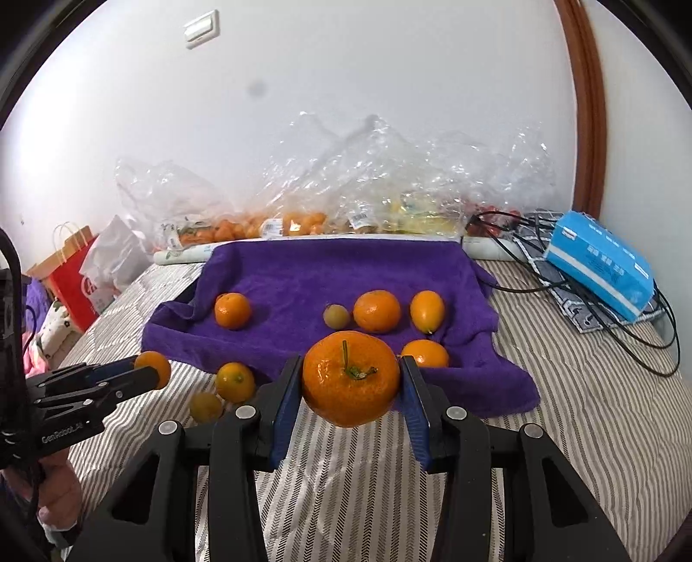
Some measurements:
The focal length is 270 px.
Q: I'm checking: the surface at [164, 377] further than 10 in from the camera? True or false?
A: false
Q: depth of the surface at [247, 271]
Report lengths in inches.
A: 14.5 in
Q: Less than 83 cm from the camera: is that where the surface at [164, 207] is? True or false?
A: true
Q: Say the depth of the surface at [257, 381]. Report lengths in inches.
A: 8.0 in
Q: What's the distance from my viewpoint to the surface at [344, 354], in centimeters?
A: 10.1 cm
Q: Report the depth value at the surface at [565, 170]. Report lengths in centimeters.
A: 38.6 cm
